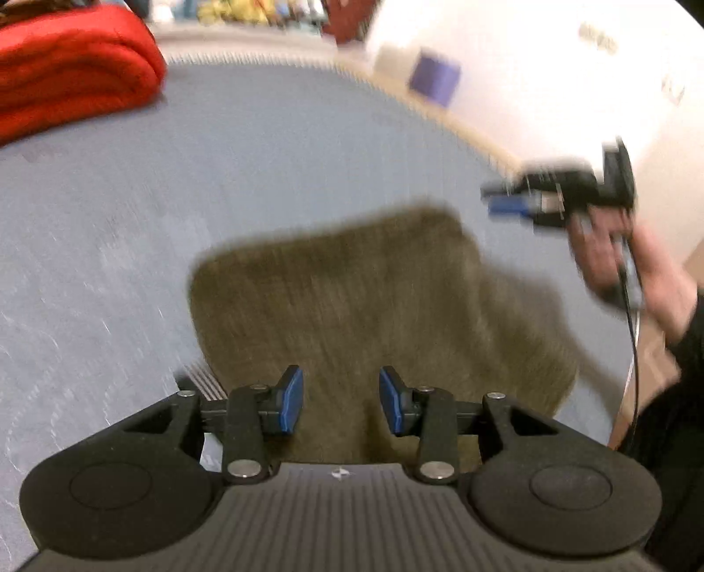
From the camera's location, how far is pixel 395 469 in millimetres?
61

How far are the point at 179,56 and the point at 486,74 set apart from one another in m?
1.206

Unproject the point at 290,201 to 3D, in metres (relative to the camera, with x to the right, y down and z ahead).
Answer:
(-0.067, -0.118, 0.404)

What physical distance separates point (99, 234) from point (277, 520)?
0.361 meters

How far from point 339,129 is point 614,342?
26.79 inches

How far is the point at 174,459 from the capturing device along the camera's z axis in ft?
0.187

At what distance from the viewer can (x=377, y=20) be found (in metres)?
1.074

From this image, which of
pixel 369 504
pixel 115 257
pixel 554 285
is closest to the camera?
pixel 369 504

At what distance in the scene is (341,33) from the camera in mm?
1077

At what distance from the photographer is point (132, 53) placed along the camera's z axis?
0.395m

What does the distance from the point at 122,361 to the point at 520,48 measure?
4.951 ft

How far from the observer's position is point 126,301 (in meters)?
0.243

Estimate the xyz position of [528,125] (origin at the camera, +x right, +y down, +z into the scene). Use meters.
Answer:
(0.730, -0.662, 1.004)

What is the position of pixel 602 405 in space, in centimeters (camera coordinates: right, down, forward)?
(34.9, 15.0, 31.5)

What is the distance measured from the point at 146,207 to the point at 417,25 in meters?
1.594

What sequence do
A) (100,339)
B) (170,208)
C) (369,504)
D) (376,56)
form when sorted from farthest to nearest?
1. (376,56)
2. (170,208)
3. (100,339)
4. (369,504)

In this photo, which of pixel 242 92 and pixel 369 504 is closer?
pixel 369 504

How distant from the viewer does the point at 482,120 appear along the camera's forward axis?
114.9 centimetres

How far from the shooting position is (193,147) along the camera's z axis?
0.439 meters

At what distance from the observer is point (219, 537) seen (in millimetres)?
39

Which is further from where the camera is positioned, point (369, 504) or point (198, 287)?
point (198, 287)

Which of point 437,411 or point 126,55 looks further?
point 126,55

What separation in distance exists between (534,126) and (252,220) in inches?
47.11
